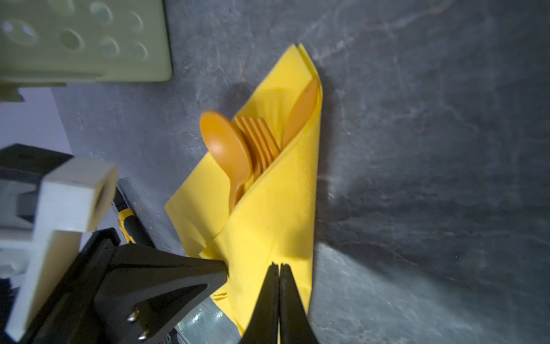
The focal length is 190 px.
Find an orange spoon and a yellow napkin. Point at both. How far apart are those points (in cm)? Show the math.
Orange spoon: pixel (224, 141), depth ≈ 10.5 cm
Yellow napkin: pixel (266, 232), depth ≈ 10.9 cm
Difference across the image ≈ 5.3 cm
Depth difference = 10.9 − 10.5 = 0.4 cm
Distance = √(difference across the image² + depth difference²) = √(5.3² + 0.4²) = 5.3 cm
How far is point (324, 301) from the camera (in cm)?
11.6
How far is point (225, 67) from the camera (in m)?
0.11
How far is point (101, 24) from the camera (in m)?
0.10
